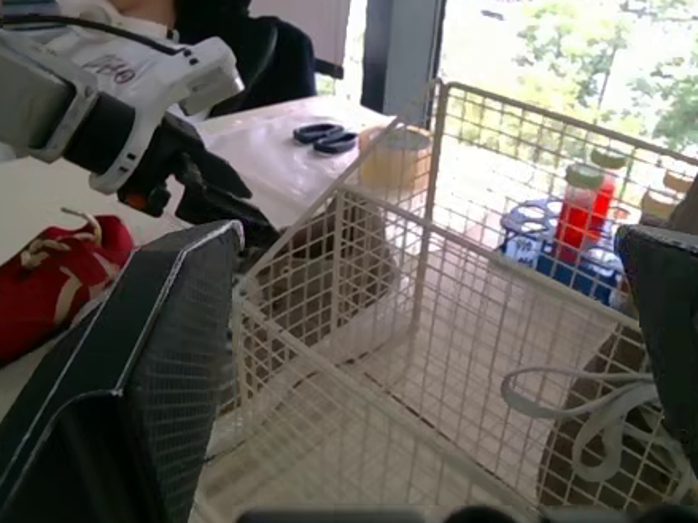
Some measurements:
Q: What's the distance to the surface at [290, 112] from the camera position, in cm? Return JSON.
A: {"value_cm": 91.9}
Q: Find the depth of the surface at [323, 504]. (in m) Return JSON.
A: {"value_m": 0.368}
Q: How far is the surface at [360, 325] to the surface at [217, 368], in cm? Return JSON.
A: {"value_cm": 40.5}
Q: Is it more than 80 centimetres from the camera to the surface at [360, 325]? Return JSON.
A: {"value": false}
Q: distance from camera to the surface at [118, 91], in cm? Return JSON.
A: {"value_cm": 38.1}
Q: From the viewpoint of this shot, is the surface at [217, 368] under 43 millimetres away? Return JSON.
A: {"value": false}
